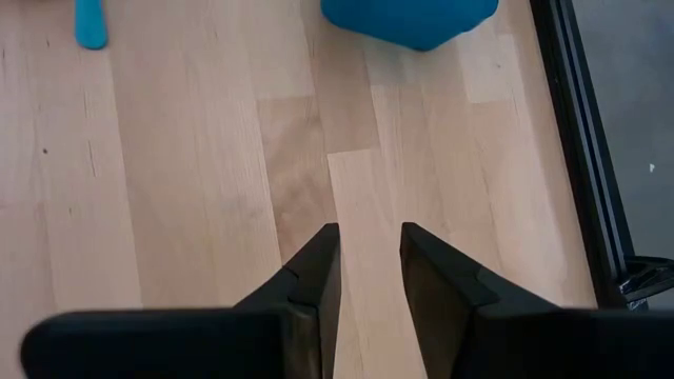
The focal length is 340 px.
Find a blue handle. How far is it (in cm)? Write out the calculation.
Location: (90, 17)
Edges: (75, 24), (105, 24)
Size in pixels = 105 - 75 = 30 px
Actual size ≈ 1.9 cm
Distance = focal length · actual size / size in pixels = 340 · 1.9 / 30 = 21.5 cm
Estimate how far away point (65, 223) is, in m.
0.214
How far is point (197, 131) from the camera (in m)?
0.242
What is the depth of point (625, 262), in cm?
31.8
